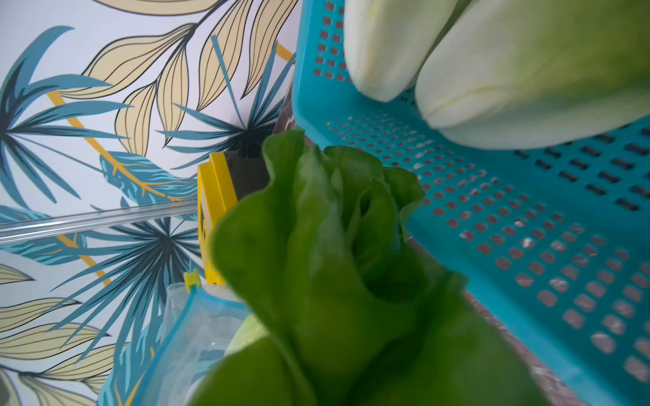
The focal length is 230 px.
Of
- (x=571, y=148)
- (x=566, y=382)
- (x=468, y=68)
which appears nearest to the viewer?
(x=566, y=382)

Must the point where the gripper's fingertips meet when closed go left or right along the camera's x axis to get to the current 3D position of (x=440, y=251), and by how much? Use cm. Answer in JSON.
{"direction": "right", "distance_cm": 7.1}

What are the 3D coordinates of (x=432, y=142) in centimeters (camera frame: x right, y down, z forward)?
(11.0, -5.2, 22.1)

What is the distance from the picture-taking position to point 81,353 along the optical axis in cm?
51.8

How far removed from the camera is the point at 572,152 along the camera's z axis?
0.513ft

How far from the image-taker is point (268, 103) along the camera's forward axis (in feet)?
1.75

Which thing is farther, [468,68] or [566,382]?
[468,68]

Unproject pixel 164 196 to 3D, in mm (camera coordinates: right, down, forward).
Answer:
(-463, -11, 685)

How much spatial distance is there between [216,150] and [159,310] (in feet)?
1.41

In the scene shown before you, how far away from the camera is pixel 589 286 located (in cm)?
11.8

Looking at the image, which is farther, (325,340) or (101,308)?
(101,308)

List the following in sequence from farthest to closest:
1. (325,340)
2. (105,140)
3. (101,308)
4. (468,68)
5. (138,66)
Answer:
(101,308)
(105,140)
(138,66)
(468,68)
(325,340)

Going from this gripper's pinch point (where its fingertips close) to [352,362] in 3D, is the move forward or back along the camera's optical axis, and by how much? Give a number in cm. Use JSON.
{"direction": "back", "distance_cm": 2.9}

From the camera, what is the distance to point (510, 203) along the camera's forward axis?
0.16 m

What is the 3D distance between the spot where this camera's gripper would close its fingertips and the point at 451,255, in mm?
86

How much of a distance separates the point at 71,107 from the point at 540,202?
64.7 centimetres

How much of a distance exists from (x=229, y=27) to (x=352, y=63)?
28.3 centimetres

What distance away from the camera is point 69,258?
58.2 centimetres

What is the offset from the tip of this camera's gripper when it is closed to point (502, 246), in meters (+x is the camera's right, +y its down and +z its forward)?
(0.107, -0.025, 0.039)

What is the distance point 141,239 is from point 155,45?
52.6 cm

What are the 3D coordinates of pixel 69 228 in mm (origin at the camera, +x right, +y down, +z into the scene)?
(-654, 70, 597)

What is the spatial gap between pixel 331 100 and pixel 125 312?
0.71 m

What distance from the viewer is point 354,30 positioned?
0.660 feet

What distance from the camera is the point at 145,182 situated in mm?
608

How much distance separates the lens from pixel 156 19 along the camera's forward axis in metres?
0.34

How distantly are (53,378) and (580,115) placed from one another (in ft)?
2.88

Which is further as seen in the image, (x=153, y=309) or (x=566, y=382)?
(x=153, y=309)
